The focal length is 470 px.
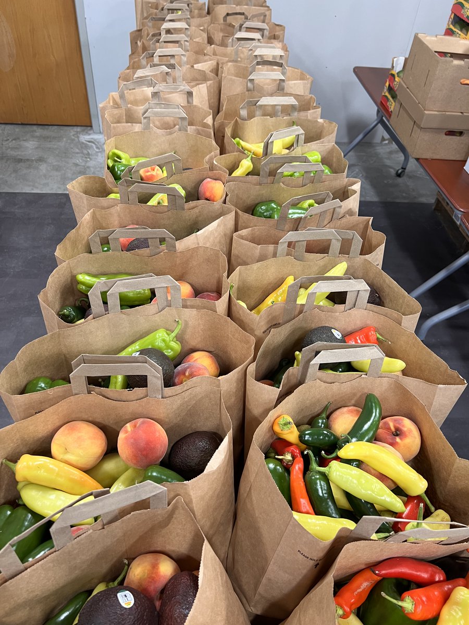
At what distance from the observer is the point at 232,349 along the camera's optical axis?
109 centimetres

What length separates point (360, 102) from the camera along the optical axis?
13.7ft

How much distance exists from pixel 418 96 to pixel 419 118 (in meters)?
0.11

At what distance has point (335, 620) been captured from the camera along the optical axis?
642 mm

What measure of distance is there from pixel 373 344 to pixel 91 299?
2.12 ft

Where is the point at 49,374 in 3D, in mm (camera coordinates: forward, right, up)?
(1045, -411, -138)

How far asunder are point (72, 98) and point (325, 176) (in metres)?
3.40

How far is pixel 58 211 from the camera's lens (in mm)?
3199

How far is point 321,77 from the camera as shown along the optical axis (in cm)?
402

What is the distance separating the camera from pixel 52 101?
412cm

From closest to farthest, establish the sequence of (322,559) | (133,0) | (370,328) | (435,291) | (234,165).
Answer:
(322,559), (370,328), (234,165), (435,291), (133,0)

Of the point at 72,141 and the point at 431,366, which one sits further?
the point at 72,141

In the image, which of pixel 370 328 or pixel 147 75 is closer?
pixel 370 328

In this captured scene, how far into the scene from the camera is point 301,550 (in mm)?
734

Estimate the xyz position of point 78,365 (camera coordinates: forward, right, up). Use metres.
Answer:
(0.92, -0.30, -0.10)

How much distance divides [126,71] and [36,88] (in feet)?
7.94

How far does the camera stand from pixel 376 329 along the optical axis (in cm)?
115

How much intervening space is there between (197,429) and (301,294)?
0.48 m

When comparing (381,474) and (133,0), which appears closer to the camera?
(381,474)

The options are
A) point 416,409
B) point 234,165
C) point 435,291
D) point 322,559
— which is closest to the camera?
point 322,559

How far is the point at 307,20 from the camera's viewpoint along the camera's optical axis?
373 centimetres

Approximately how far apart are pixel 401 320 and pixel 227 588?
70 cm

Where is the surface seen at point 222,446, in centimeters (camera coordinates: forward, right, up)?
(82, -2, -23)
